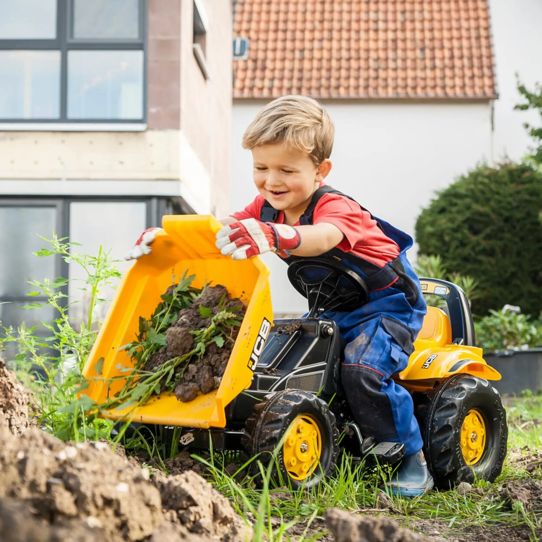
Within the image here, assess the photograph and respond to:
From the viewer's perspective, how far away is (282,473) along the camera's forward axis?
2.43 metres

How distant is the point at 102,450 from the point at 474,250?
1289cm

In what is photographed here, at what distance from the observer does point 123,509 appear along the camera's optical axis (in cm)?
151

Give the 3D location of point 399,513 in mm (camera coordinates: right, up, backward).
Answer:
(431, -817, -2500)

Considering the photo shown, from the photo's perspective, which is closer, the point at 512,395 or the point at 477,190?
the point at 512,395

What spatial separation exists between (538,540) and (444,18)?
67.1 feet

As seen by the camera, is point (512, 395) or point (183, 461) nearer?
point (183, 461)

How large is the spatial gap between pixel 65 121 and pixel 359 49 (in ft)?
44.6

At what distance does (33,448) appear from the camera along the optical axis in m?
1.58

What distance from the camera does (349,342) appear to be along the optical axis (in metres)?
3.01

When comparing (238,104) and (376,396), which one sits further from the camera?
(238,104)

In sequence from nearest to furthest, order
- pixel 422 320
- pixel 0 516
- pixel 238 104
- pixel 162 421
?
pixel 0 516 → pixel 162 421 → pixel 422 320 → pixel 238 104

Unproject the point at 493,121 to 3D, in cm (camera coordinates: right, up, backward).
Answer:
(589, 395, -1967)

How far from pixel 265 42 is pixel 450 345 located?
18334 mm

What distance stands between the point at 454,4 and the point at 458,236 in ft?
33.2

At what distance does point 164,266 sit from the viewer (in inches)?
118

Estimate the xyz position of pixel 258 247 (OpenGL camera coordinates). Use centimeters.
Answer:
(-4, 7, -236)

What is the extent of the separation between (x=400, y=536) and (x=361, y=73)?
756 inches

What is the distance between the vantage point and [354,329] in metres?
3.01

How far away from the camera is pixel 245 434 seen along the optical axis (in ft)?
8.14

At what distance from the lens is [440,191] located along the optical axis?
49.0 feet

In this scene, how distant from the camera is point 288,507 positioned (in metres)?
2.29

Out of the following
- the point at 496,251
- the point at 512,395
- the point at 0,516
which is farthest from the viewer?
the point at 496,251
